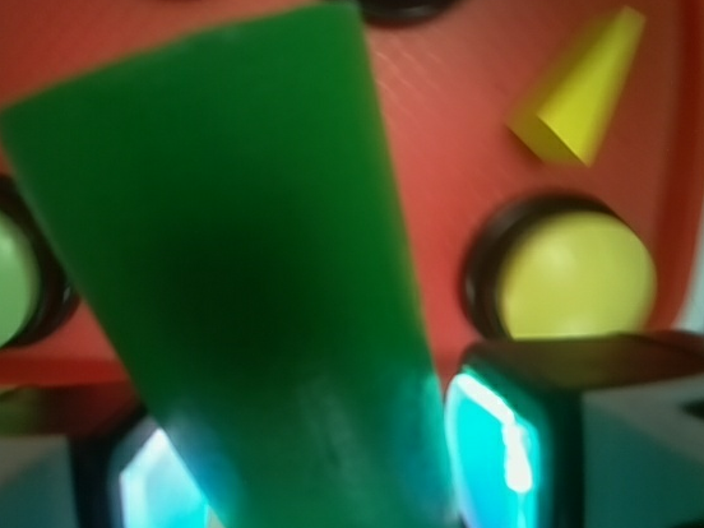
Out of pixel (550, 255) and pixel (605, 185), the one further from the camera is pixel (605, 185).
Out of pixel (450, 276) and pixel (594, 116), the one further from the camera is pixel (450, 276).
The depth of pixel (698, 188) is 20 cm.
Straight-line distance, pixel (594, 116) to pixel (450, 276): 9 cm.
From the viewpoint of this photo, pixel (533, 31) is 18 cm away.
Looking through the camera, pixel (466, 45) is about 18 cm away.
